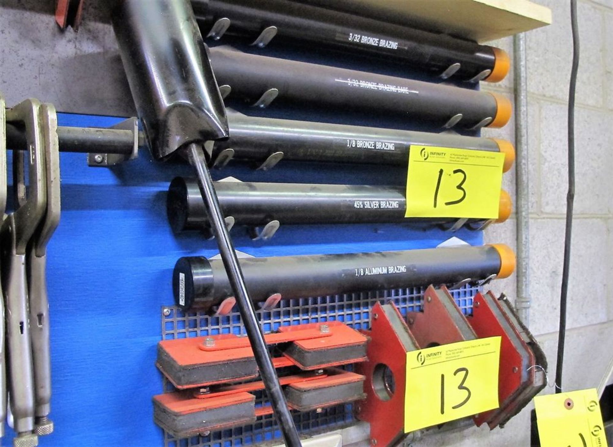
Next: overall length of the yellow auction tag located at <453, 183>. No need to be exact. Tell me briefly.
close to 0.2 metres
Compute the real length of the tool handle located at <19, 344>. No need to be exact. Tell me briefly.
Estimated 0.3 metres.
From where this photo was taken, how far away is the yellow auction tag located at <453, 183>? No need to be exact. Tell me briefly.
Approximately 1.9 metres.
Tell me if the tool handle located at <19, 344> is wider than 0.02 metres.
Yep
